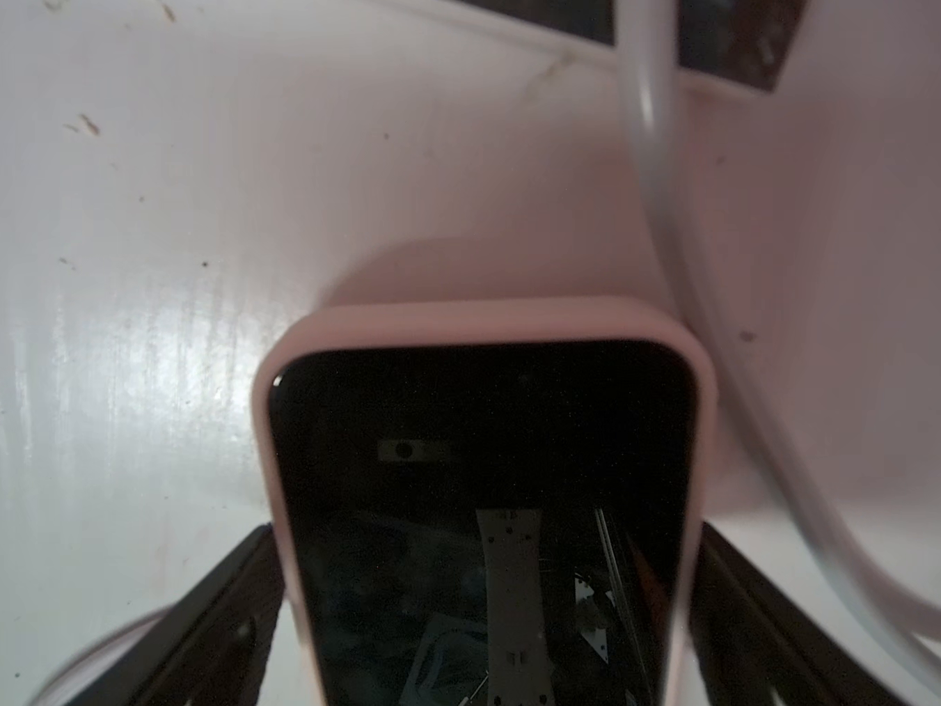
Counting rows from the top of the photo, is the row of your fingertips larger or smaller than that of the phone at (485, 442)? larger
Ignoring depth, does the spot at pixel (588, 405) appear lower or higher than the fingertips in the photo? higher
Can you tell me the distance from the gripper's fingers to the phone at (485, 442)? around 3.1 cm
